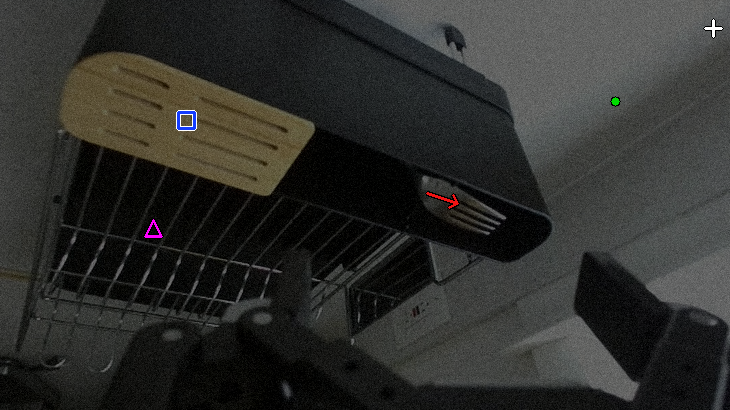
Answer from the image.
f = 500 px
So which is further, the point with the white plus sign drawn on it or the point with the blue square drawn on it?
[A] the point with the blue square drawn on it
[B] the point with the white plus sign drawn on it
[B]
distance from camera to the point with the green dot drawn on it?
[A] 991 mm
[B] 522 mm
[B]
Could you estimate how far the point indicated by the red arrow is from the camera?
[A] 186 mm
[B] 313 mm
[B]
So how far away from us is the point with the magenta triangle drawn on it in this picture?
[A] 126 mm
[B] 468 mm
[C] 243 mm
[B]
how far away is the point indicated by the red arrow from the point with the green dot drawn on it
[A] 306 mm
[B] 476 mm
[A]
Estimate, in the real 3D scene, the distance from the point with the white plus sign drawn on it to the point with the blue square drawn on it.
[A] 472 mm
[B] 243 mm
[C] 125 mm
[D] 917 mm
[A]
